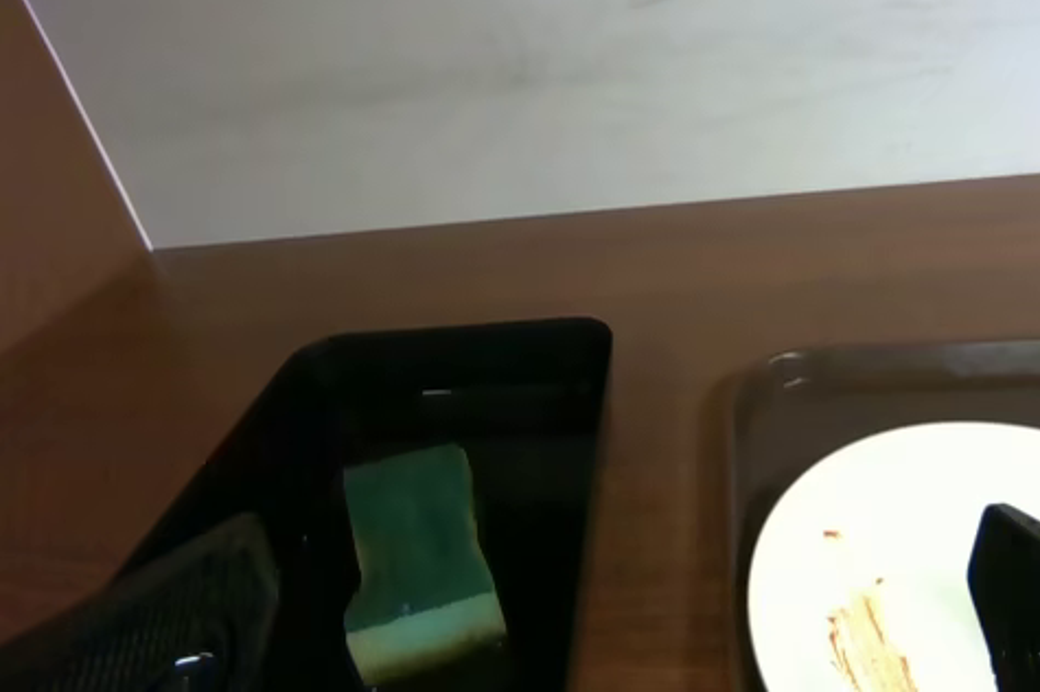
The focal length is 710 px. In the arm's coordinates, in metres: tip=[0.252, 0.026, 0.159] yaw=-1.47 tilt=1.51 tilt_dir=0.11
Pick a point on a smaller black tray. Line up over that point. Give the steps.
Smaller black tray: pixel (491, 388)
Spot straight below the gripper: below the image
Offset right in the image ≈ -0.098 m
Offset up in the image ≈ 0.266 m
Image right, in the arm's axes = (cos(yaw), sin(yaw)) = (cos(-1.47), sin(-1.47)) = (0.101, -0.995)
Image up, in the arm's axes = (-sin(yaw), cos(yaw)) = (0.995, 0.101)
Move = offset right × image right + offset up × image up = -0.098 × (0.101, -0.995) + 0.266 × (0.995, 0.101) = (0.255, 0.124) m
New position = tip + move = (0.252, 0.026) + (0.255, 0.124) = (0.507, 0.150) m
Distance to move = √(0.255² + 0.124²) = 0.284 m
Lined up before the move (within 0.02 m)? 0.284 ≥ 0.02, so no
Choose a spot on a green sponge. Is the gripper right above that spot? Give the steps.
Green sponge: pixel (423, 616)
Spot straight below the gripper: below the image
Offset right in the image ≈ -0.089 m
Offset up in the image ≈ 0.096 m
Image right, in the arm's axes = (cos(yaw), sin(yaw)) = (cos(-1.47), sin(-1.47)) = (0.101, -0.995)
Image up, in the arm's axes = (-sin(yaw), cos(yaw)) = (0.995, 0.101)
Move = offset right × image right + offset up × image up = -0.089 × (0.101, -0.995) + 0.096 × (0.995, 0.101) = (0.087, 0.098) m
New position = tip + move = (0.252, 0.026) + (0.087, 0.098) = (0.339, 0.124) m
Distance to move = √(0.087² + 0.098²) = 0.131 m
Lined up (within 0.02 m)? 0.131 ≥ 0.02, so no
